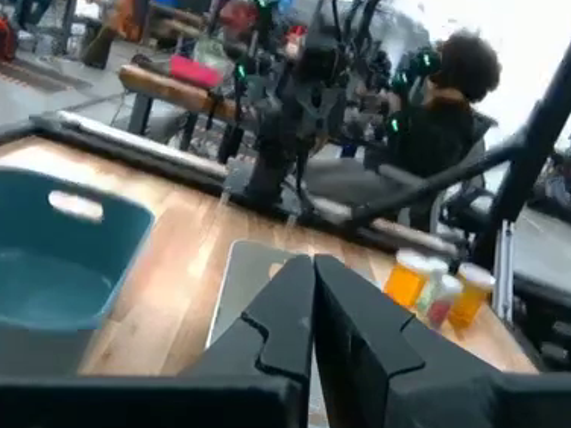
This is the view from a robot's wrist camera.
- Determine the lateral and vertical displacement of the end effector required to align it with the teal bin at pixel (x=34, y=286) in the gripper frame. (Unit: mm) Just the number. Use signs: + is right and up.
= (-212, -157)
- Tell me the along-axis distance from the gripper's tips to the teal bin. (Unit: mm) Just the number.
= 261
